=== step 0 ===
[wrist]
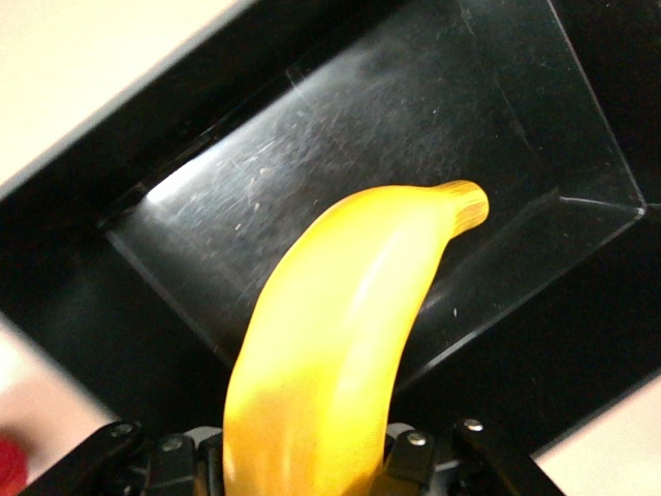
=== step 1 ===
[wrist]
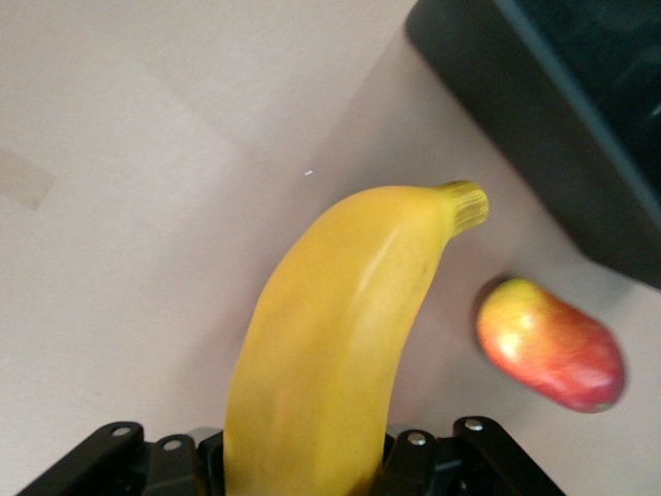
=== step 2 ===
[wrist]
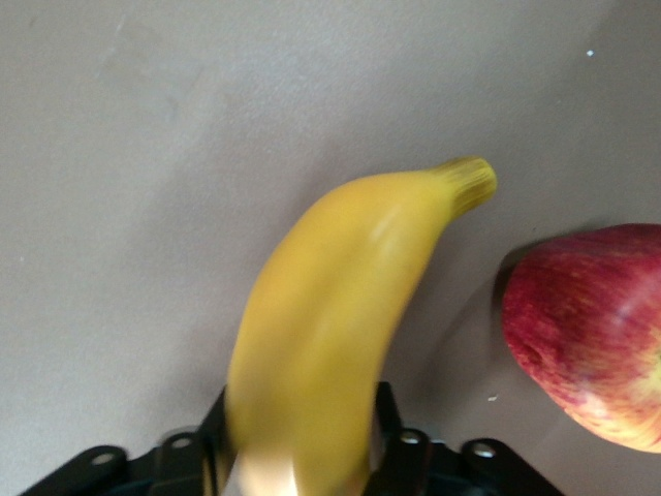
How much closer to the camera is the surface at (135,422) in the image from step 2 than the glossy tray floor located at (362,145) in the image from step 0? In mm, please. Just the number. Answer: 84
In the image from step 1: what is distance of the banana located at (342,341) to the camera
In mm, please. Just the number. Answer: 94
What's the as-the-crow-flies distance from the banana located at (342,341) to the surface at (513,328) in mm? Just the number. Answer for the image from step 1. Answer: 187
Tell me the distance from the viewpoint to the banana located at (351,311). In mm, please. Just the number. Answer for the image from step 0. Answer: 101
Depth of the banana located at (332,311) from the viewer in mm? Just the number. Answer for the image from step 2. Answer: 116
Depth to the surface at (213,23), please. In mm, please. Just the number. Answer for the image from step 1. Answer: 218
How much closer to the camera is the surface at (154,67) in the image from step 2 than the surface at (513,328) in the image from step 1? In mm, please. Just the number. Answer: 108
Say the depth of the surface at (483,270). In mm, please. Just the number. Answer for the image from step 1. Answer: 281
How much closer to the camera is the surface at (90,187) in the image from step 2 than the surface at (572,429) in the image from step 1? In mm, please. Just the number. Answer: 183
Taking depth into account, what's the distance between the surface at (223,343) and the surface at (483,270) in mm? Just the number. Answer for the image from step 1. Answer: 184
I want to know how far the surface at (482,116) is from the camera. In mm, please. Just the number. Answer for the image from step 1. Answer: 239
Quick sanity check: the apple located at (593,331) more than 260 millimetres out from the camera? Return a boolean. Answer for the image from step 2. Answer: false
